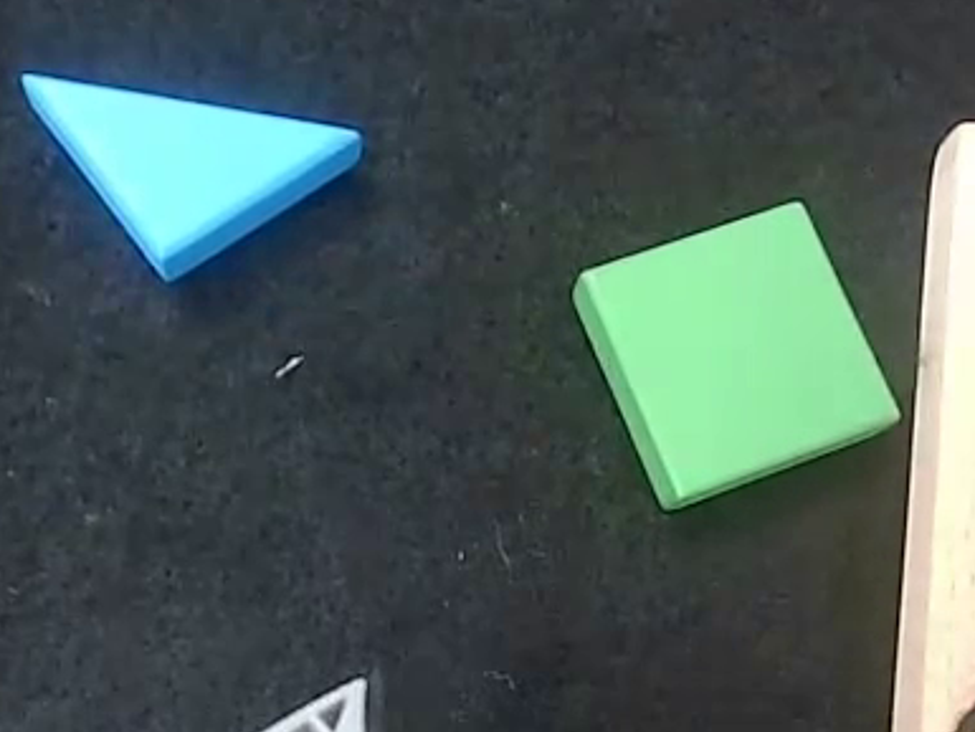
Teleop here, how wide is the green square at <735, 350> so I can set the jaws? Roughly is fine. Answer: ~4 centimeters
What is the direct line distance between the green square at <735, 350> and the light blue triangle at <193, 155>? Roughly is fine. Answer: ~8 centimeters
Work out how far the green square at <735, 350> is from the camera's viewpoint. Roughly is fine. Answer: ~16 centimeters
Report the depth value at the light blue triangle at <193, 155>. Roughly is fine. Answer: ~16 centimeters
